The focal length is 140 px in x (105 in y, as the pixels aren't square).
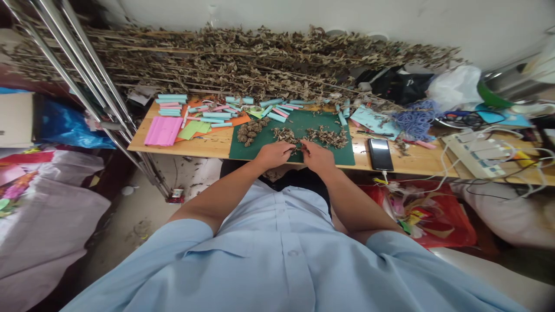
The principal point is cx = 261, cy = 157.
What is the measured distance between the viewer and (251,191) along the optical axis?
0.50 m

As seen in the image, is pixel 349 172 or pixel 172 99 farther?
pixel 349 172

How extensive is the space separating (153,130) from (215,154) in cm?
23.6

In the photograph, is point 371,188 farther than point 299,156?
Yes

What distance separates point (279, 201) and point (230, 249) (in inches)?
9.22

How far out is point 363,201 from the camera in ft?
1.13

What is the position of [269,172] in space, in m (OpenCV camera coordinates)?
(0.067, 0.171, 1.155)

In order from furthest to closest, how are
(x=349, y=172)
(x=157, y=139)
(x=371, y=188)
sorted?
(x=349, y=172), (x=371, y=188), (x=157, y=139)

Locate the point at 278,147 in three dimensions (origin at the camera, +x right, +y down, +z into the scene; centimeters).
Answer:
(4.8, -4.0, 40.3)

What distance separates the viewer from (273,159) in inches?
15.84

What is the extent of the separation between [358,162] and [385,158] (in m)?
0.10

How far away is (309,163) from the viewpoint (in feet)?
1.41

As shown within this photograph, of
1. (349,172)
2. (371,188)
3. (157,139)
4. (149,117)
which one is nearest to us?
(157,139)

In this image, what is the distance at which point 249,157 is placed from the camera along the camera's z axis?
0.48 metres

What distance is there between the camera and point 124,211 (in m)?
1.03

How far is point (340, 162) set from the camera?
501 mm

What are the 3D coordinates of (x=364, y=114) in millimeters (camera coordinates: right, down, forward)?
(400, -222, 539)

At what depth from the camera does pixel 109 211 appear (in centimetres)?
102.8

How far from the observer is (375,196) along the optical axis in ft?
2.40

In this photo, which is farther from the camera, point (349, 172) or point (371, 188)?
point (349, 172)

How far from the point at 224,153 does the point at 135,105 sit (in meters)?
0.50

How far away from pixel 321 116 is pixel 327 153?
24.6cm

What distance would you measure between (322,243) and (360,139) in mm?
515
